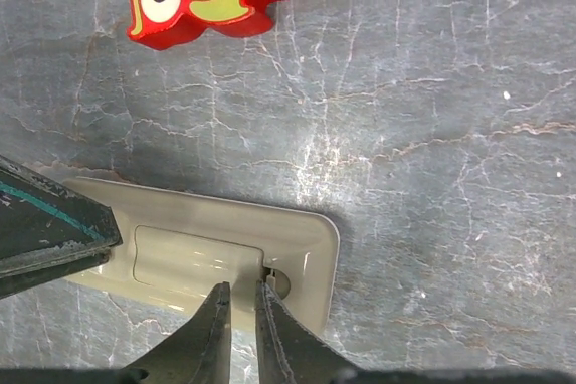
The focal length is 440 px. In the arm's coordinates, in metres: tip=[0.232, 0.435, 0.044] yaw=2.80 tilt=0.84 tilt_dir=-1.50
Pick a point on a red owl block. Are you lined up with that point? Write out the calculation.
Red owl block: at (170, 20)
Spot straight below the gripper: (252, 287)
Gap right in the image ~ -0.032 m
Gap up in the image ~ 0.097 m
Image right, in the arm's axes = (cos(yaw), sin(yaw)) = (cos(2.80), sin(2.80)) = (-0.942, 0.335)
Image up, in the arm's axes = (-sin(yaw), cos(yaw)) = (-0.335, -0.942)
Move = gap right * image right + gap up * image up = -0.032 * (-0.942, 0.335) + 0.097 * (-0.335, -0.942) = (-0.002, -0.102) m
Goal = tip + move = (0.232, 0.435) + (-0.002, -0.102) = (0.230, 0.333) m
Length of the move = sqrt((-0.002)**2 + (-0.102)**2) = 0.102 m
Lined up (within 0.02 m)? 0.102 >= 0.02, so no
